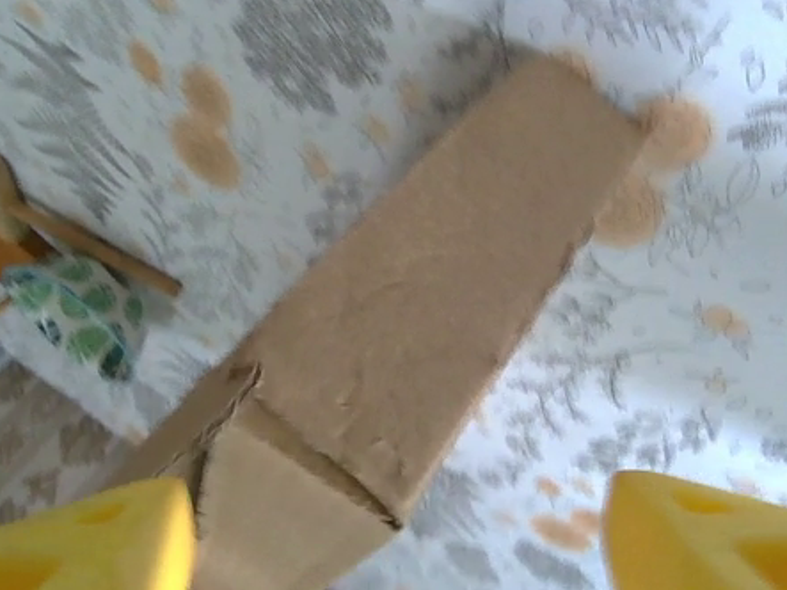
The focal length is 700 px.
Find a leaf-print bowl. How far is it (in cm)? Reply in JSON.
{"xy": [91, 308], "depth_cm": 47.7}
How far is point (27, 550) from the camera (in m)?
0.07
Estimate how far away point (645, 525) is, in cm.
8.0
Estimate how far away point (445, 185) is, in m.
0.20
